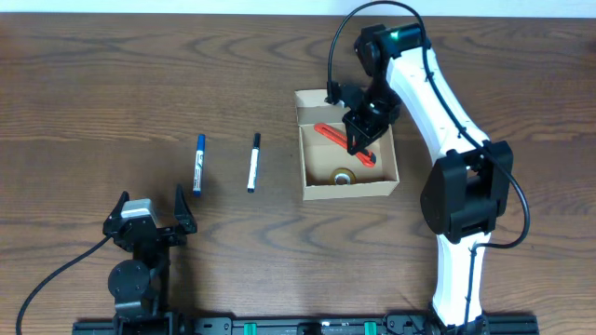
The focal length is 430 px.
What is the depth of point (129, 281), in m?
0.58
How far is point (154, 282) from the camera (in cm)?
60.2
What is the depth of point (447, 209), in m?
0.53
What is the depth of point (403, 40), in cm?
61.8
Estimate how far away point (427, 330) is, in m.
0.72
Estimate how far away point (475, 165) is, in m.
0.56
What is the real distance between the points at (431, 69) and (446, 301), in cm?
35.5
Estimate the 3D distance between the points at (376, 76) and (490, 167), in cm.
21.9
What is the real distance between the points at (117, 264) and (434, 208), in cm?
43.9
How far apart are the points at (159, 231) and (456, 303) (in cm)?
47.9
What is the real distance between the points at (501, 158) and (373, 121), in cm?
27.0
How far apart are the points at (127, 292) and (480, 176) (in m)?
0.50
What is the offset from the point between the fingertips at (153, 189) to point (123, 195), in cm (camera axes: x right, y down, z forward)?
-4.6, 1.0, -1.7
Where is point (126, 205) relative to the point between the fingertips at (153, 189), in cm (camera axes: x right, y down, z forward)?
-4.5, 2.7, -0.7
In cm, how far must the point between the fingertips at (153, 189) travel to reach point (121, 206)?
6.0
